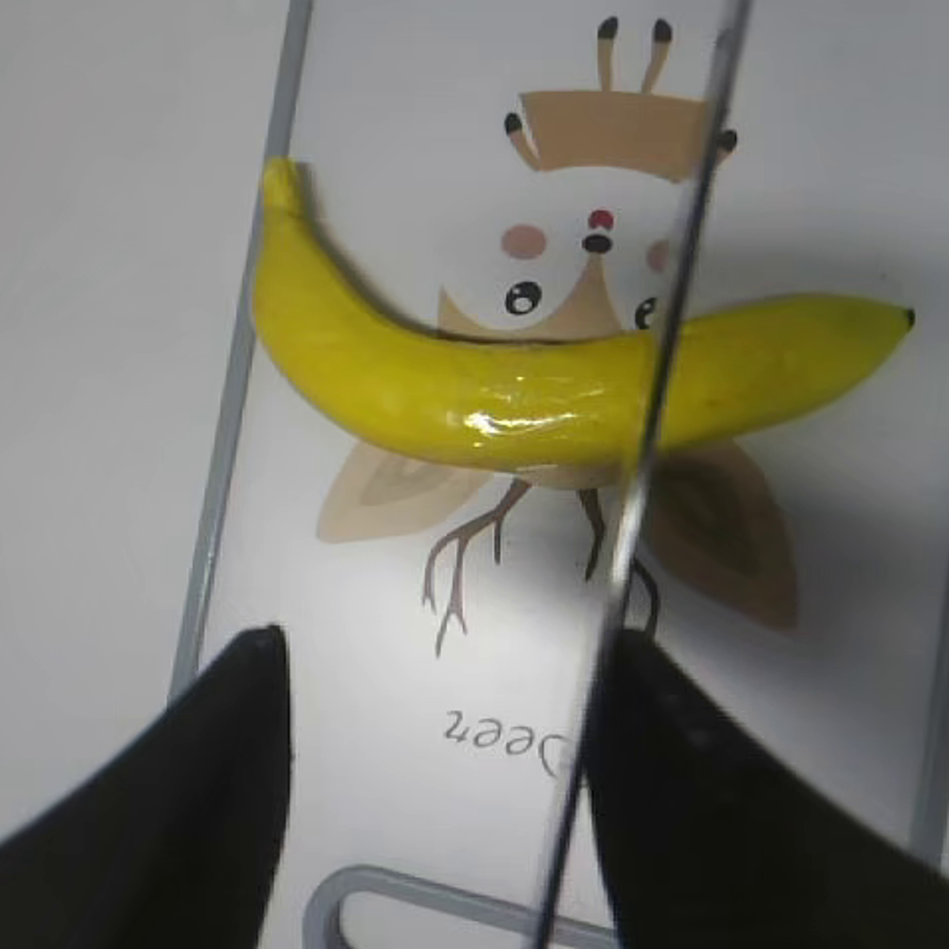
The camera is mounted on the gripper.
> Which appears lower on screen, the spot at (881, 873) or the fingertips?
the spot at (881, 873)
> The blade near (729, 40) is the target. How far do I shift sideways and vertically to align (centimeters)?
right by 8.5 cm, then up by 8.2 cm
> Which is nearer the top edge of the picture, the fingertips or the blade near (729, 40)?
the blade near (729, 40)
